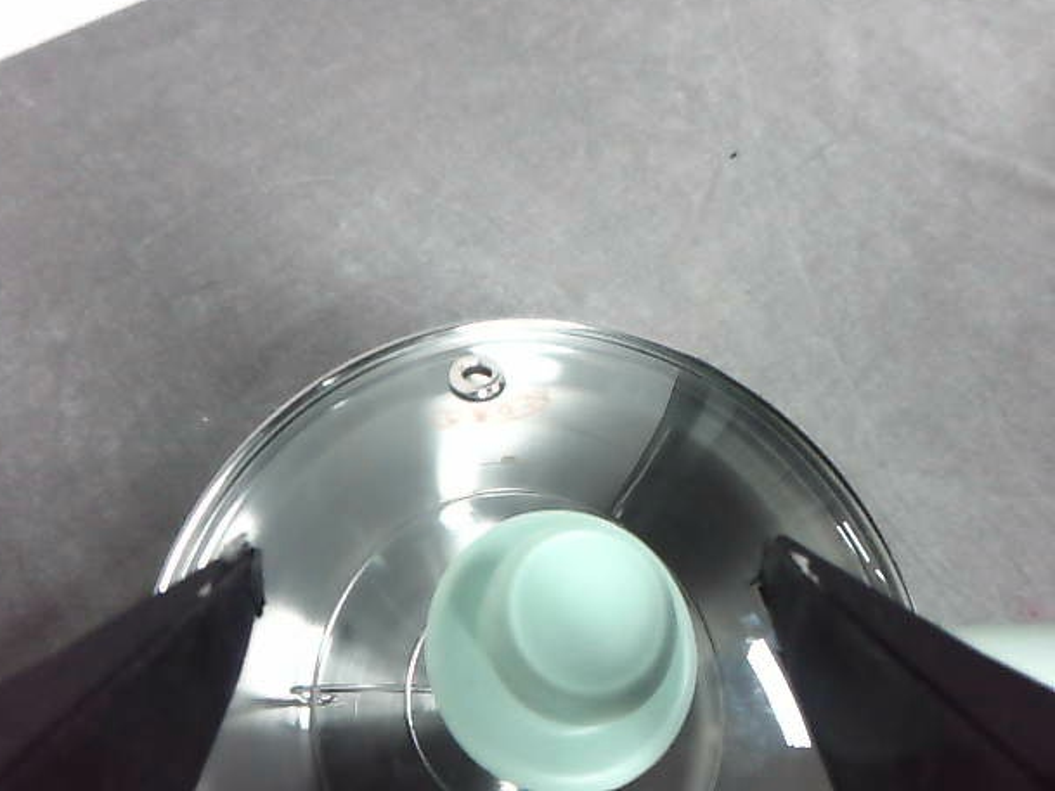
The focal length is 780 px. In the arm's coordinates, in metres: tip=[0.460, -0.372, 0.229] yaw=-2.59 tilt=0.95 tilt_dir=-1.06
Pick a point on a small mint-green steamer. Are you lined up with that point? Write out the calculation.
Small mint-green steamer: pixel (560, 648)
Going straight down, the gripper lands at: (519, 569)
Gap right in the picture ≈ 0.007 m
Gap up in the picture ≈ -0.011 m
Picture right, in the arm's axes = (cos(yaw), sin(yaw)) = (cos(-2.59), sin(-2.59)) = (-0.852, -0.524)
Picture up, in the arm's axes = (-sin(yaw), cos(yaw)) = (0.524, -0.852)
Move = gap right × picture right + gap up × picture up = 0.007 × (-0.852, -0.524) + (-0.011) × (0.524, -0.852) = (-0.012, 0.006) m
Goal = tip + move = (0.460, -0.372) + (-0.012, 0.006) = (0.448, -0.366) m
Distance to move = √((-0.012)² + 0.006²) = 0.013 m
Lined up (within 0.02 m)? 0.013 < 0.02, so yes
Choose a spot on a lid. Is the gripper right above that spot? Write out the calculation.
Lid: pixel (463, 428)
Going straight down, the gripper lands at: (519, 569)
Gap right in the picture ≈ -0.010 m
Gap up in the picture ≈ 0.052 m
Picture right, in the arm's axes = (cos(yaw), sin(yaw)) = (cos(-2.59), sin(-2.59)) = (-0.852, -0.524)
Picture up, in the arm's axes = (-sin(yaw), cos(yaw)) = (0.524, -0.852)
Move = gap right × picture right + gap up × picture up = -0.010 × (-0.852, -0.524) + 0.052 × (0.524, -0.852) = (0.036, -0.039) m
Goal = tip + move = (0.460, -0.372) + (0.036, -0.039) = (0.496, -0.411) m
Distance to move = √(0.036² + (-0.039)²) = 0.053 m
Lined up (within 0.02 m)? 0.053 ≥ 0.02, so no
